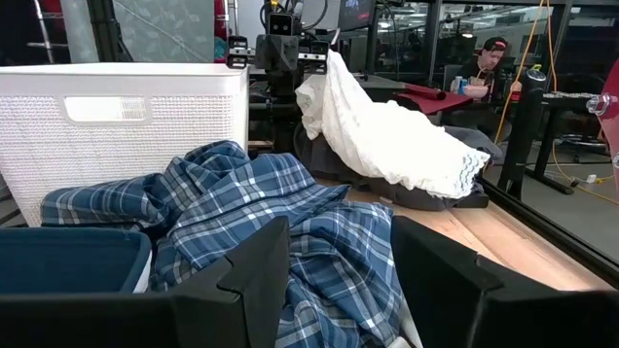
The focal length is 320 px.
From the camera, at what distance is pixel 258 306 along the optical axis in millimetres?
65

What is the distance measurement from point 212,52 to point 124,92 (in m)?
2.15

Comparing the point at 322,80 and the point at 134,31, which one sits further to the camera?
the point at 134,31

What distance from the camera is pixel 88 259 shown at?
0.787 feet

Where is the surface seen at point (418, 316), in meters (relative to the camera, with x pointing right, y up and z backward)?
(0.030, -0.039, -0.084)

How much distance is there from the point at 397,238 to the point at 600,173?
4.49m

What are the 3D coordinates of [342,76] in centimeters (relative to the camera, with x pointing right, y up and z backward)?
(5.4, 16.2, -52.0)

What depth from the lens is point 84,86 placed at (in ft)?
1.09

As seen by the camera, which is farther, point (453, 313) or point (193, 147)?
point (193, 147)

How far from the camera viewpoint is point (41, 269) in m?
0.24

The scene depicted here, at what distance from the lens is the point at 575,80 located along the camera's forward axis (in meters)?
3.43

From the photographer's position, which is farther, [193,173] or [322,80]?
[322,80]

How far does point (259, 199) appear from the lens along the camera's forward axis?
30.5 cm

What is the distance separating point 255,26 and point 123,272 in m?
2.98

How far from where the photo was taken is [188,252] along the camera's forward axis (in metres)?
0.25

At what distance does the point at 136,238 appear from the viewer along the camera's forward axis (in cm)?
23.6

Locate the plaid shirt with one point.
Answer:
[280, 213]

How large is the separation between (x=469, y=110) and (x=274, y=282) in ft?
10.22
